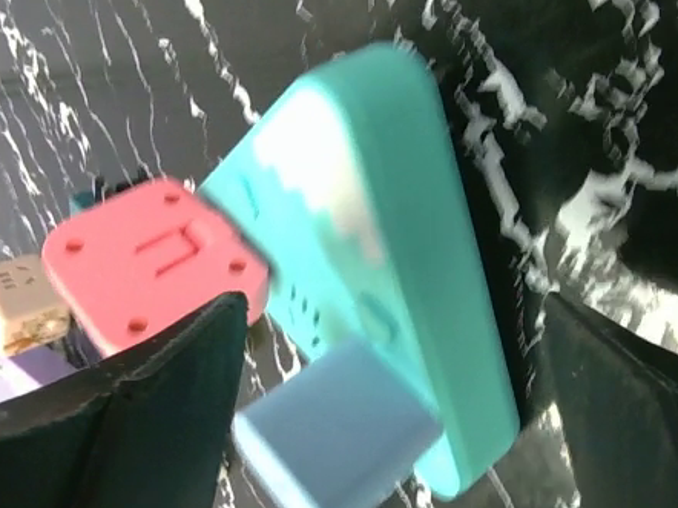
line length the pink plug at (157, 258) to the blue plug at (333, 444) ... 8.6 centimetres
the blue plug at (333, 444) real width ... 4.7 centimetres
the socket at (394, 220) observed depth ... 15.0 centimetres
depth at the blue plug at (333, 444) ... 15.7 centimetres
